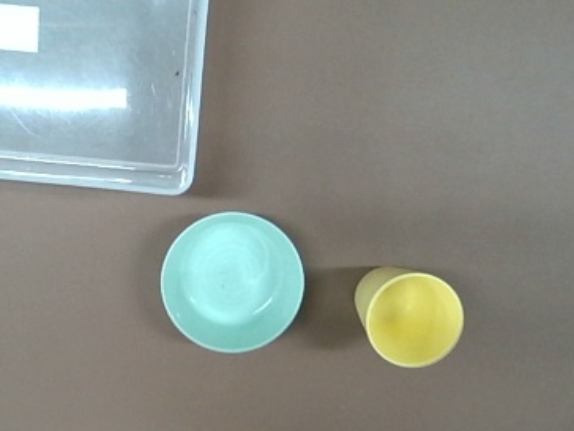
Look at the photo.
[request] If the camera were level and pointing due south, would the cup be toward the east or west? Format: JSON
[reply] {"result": "west"}
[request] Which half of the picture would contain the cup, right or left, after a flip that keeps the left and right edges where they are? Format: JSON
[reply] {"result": "right"}
